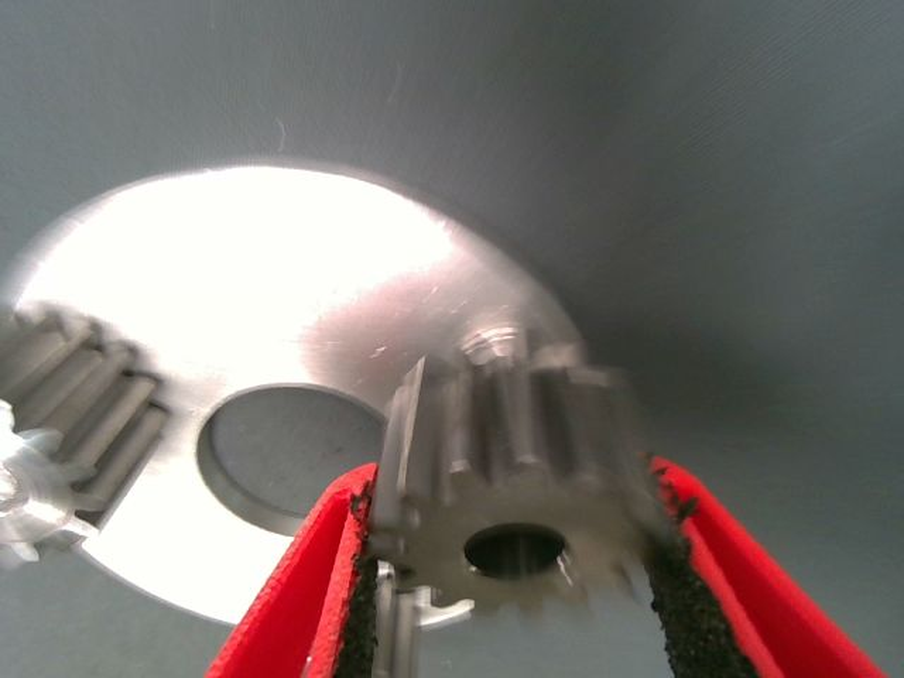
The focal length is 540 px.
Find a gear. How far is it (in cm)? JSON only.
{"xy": [516, 495], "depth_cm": 7.1}
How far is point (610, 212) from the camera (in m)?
0.102
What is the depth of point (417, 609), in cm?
14.8
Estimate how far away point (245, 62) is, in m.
0.089
